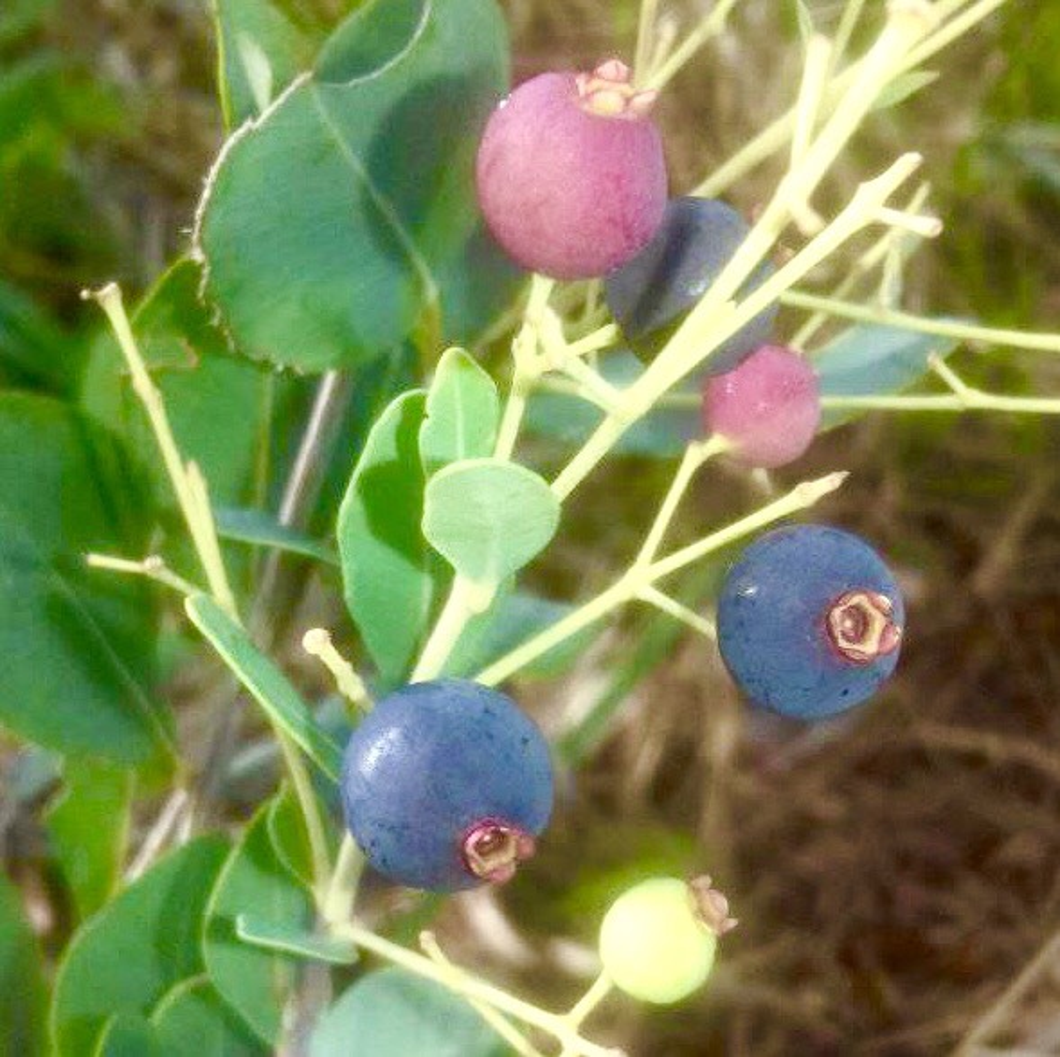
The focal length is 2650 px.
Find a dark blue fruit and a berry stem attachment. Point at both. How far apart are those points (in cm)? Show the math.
Dark blue fruit: pixel (447, 785), depth ≈ 11.2 cm
Berry stem attachment: pixel (652, 577), depth ≈ 12.3 cm
Gap in the image plane ≈ 1.3 cm
Depth gap = 12.3 - 11.2 = 1.1 cm
Straight-line distance = √(gap in the image plane² + depth gap²) = √(1.3² + 1.1²) = 1.7 cm
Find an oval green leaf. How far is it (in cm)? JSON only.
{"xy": [387, 539], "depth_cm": 12.8}
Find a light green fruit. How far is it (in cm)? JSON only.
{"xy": [655, 942], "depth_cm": 11.4}
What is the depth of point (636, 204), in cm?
11.4
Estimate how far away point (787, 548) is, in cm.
12.4
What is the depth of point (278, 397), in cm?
15.9
